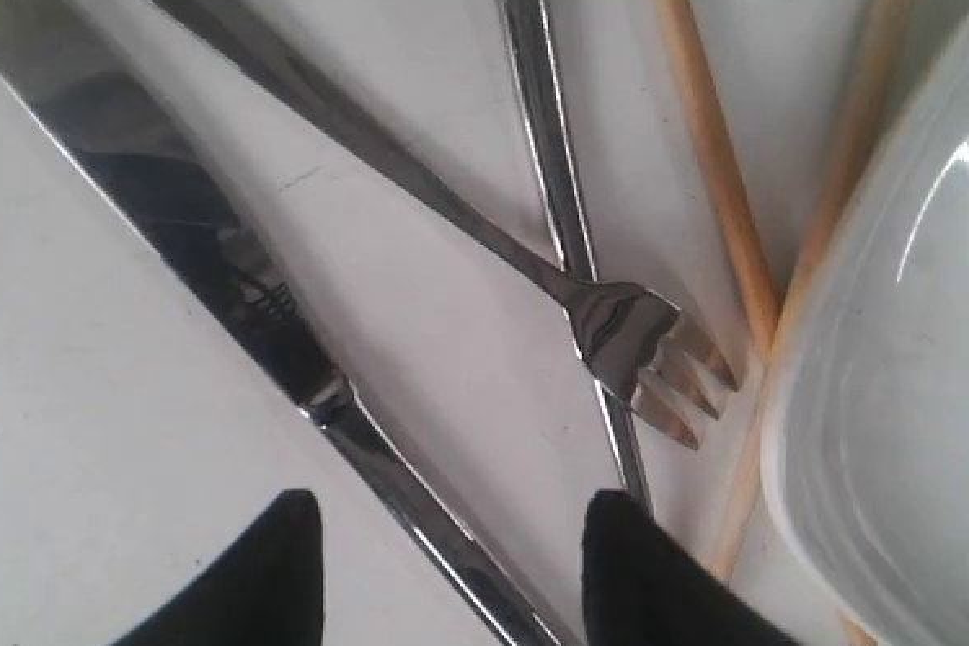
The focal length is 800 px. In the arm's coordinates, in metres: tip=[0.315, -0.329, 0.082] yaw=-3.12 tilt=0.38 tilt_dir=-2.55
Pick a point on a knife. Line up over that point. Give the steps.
Knife: at (203, 256)
Going straight down, the gripper lands at: (378, 456)
Gap right in the image ~ -0.032 m
Gap up in the image ~ 0.042 m
Image right, in the arm's axes = (cos(yaw), sin(yaw)) = (cos(-3.12), sin(-3.12)) = (-1.000, -0.022)
Image up, in the arm's axes = (-sin(yaw), cos(yaw)) = (0.022, -1.000)
Move = gap right * image right + gap up * image up = -0.032 * (-1.000, -0.022) + 0.042 * (0.022, -1.000) = (0.033, -0.041) m
Target = tip + move = (0.315, -0.329) + (0.033, -0.041) = (0.348, -0.370) m
Length of the move = sqrt(0.033**2 + (-0.041)**2) = 0.053 m
Lined up to begin with (within 0.02 m)? 0.053 >= 0.02, so no
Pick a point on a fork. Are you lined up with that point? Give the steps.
Fork: at (415, 183)
Going straight down, the gripper lands at: (378, 456)
Gap right in the image ~ 0.008 m
Gap up in the image ~ 0.055 m
Image right, in the arm's axes = (cos(yaw), sin(yaw)) = (cos(-3.12), sin(-3.12)) = (-1.000, -0.022)
Image up, in the arm's axes = (-sin(yaw), cos(yaw)) = (0.022, -1.000)
Move = gap right * image right + gap up * image up = 0.008 * (-1.000, -0.022) + 0.055 * (0.022, -1.000) = (-0.007, -0.055) m
Target = tip + move = (0.315, -0.329) + (-0.007, -0.055) = (0.308, -0.384) m
Length of the move = sqrt((-0.007)**2 + (-0.055)**2) = 0.055 m
Lined up (within 0.02 m)? 0.055 >= 0.02, so no
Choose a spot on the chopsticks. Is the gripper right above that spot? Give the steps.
Chopsticks: at (716, 159)
Going straight down, the gripper lands at: (378, 456)
Gap right in the image ~ 0.074 m
Gap up in the image ~ 0.060 m
Image right, in the arm's axes = (cos(yaw), sin(yaw)) = (cos(-3.12), sin(-3.12)) = (-1.000, -0.022)
Image up, in the arm's axes = (-sin(yaw), cos(yaw)) = (0.022, -1.000)
Move = gap right * image right + gap up * image up = 0.074 * (-1.000, -0.022) + 0.060 * (0.022, -1.000) = (-0.073, -0.062) m
Target = tip + move = (0.315, -0.329) + (-0.073, -0.062) = (0.242, -0.391) m
Length of the move = sqrt((-0.073)**2 + (-0.062)**2) = 0.096 m
Lined up (within 0.02 m)? 0.096 >= 0.02, so no
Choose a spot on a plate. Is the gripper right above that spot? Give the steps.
Plate: at (888, 387)
Going straight down, the gripper lands at: (378, 456)
Gap right in the image ~ 0.122 m
Gap up in the image ~ 0.008 m
Image right, in the arm's axes = (cos(yaw), sin(yaw)) = (cos(-3.12), sin(-3.12)) = (-1.000, -0.022)
Image up, in the arm's axes = (-sin(yaw), cos(yaw)) = (0.022, -1.000)
Move = gap right * image right + gap up * image up = 0.122 * (-1.000, -0.022) + 0.008 * (0.022, -1.000) = (-0.122, -0.011) m
Target = tip + move = (0.315, -0.329) + (-0.122, -0.011) = (0.193, -0.340) m
Length of the move = sqrt((-0.122)**2 + (-0.011)**2) = 0.122 m
Lined up (within 0.02 m)? 0.122 >= 0.02, so no
